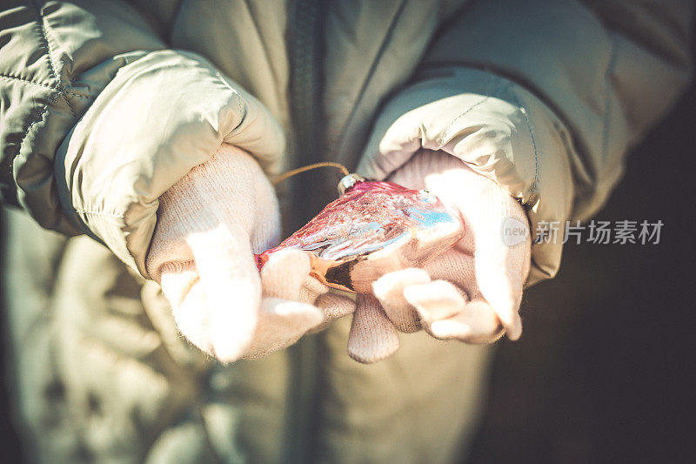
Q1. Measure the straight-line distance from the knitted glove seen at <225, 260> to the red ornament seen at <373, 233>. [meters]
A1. 0.08

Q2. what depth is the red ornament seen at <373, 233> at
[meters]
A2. 0.31

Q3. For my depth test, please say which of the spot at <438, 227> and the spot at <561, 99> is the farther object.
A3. spot at <561, 99>

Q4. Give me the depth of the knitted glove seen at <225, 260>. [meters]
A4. 0.27

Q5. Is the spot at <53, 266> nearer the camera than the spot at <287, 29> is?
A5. no

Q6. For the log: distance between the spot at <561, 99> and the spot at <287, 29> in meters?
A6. 0.17

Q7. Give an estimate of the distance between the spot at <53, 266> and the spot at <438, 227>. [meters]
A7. 0.30

